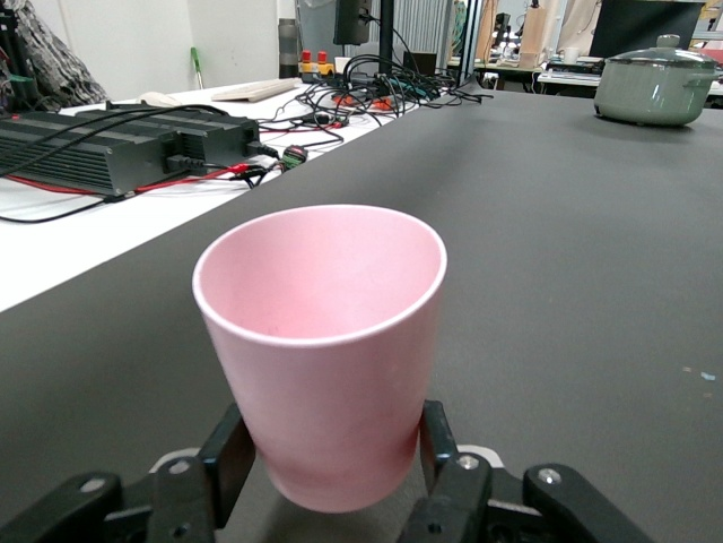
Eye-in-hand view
Looking at this photo, what's the depth of point (528, 298)?
about 334 mm
Camera distance of point (704, 157)?
about 776 mm
What distance separates point (465, 434) from the camera?
about 216 mm
What's the depth of point (687, 65) in this frame?
about 968 mm
